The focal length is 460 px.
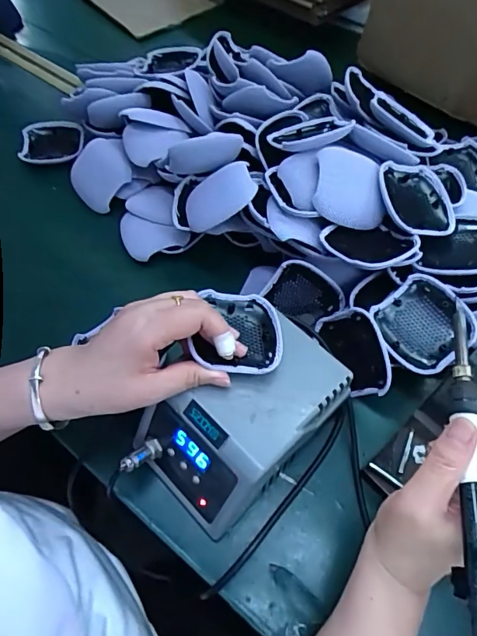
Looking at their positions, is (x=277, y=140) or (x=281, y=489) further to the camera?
(x=277, y=140)

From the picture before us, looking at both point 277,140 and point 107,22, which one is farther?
point 107,22

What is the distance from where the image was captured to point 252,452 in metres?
0.334

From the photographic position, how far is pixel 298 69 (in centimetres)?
54.0

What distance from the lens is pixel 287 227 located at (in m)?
0.436

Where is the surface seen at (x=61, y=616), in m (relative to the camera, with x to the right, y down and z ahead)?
(-0.105, 0.177, 0.272)

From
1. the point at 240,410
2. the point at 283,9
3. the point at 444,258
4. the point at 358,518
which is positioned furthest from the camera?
the point at 283,9

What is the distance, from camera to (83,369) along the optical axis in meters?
0.327

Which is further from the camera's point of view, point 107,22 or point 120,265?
point 107,22

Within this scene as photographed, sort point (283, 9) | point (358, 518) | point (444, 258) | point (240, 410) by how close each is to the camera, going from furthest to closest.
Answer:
point (283, 9)
point (444, 258)
point (358, 518)
point (240, 410)

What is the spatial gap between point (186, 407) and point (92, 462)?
0.129m

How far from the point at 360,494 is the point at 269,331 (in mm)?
165

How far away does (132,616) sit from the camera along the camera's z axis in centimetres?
42.3

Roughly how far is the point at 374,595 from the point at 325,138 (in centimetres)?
38.9

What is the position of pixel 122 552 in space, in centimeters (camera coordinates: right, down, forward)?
(-13.2, 26.6, 51.7)

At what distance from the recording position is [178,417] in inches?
14.05

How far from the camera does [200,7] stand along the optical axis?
84.0 centimetres

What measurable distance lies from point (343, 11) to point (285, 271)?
0.580m

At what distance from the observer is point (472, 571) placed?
25.0 cm

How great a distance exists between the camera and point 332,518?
0.393m

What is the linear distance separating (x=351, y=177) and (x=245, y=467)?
0.964 ft

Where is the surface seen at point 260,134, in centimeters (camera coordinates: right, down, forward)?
(2.4, -19.5, 48.7)

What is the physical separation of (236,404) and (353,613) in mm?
158
